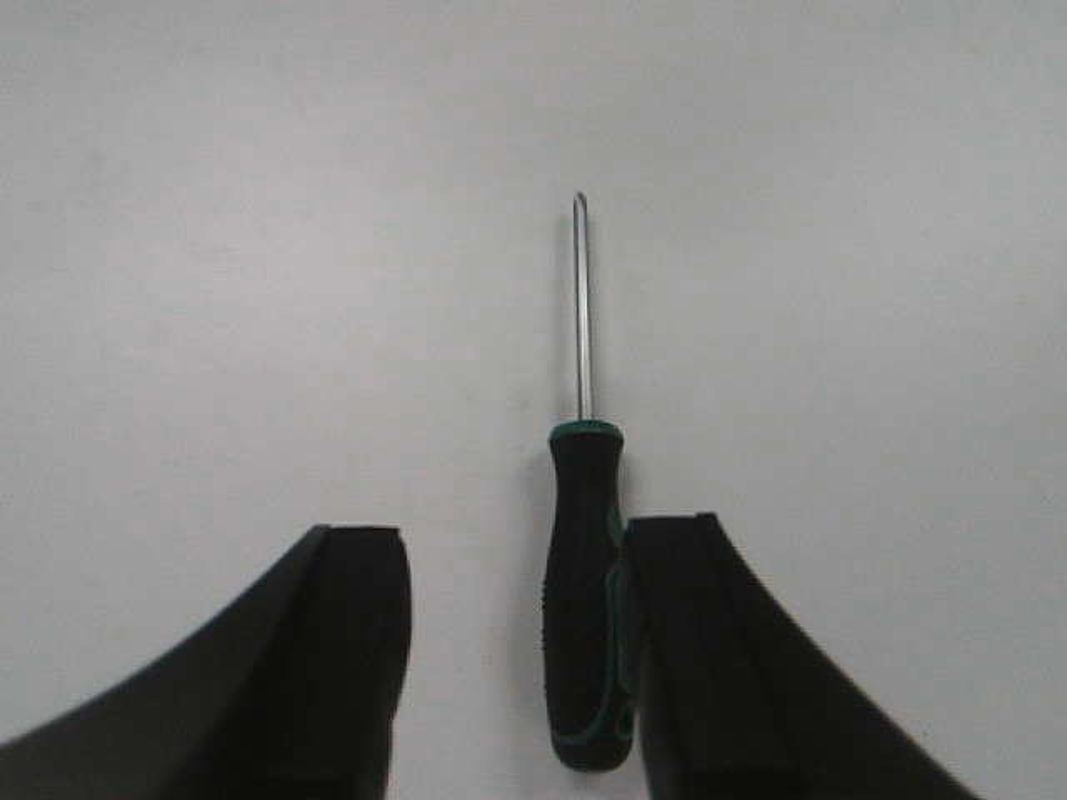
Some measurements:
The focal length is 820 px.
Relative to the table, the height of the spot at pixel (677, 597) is 20 cm.
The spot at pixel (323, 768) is 22 cm above the table.
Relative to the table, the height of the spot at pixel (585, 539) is 3 cm.
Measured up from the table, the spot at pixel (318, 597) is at 20 cm.
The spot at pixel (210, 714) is 23 cm above the table.
